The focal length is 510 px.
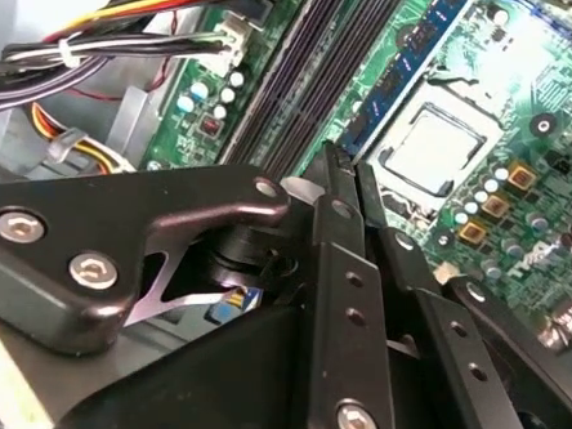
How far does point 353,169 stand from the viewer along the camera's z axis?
0.163 meters

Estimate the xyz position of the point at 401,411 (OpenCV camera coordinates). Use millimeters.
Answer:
(18, 31, 79)

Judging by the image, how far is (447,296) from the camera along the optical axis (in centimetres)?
12.1

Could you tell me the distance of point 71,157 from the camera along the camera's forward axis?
0.240m

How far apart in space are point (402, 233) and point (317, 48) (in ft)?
0.379

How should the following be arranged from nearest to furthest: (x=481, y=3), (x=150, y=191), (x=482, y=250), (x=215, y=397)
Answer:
(x=215, y=397), (x=150, y=191), (x=481, y=3), (x=482, y=250)

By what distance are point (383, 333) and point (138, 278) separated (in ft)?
0.133

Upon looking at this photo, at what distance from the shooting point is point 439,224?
26.2 cm

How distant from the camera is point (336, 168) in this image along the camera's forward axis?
0.156m

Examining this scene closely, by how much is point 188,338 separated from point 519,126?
23.4 centimetres

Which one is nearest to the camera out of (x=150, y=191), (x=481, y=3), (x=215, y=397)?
(x=215, y=397)

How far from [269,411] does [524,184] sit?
8.21 inches

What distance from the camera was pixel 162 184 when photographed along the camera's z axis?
101 mm

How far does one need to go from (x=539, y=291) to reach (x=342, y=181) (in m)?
0.186

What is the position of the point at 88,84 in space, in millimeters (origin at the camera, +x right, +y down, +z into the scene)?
(-99, -65, 258)

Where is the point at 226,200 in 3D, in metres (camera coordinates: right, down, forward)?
(-0.012, -0.003, 0.107)

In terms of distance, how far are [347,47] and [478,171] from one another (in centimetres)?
8.8

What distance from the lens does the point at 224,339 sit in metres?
0.079

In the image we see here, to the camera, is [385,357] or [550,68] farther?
[550,68]

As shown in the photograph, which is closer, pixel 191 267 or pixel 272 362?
pixel 272 362

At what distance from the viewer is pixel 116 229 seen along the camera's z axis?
0.084 m

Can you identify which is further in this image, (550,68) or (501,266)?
(501,266)

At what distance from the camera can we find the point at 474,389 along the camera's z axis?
0.080 metres
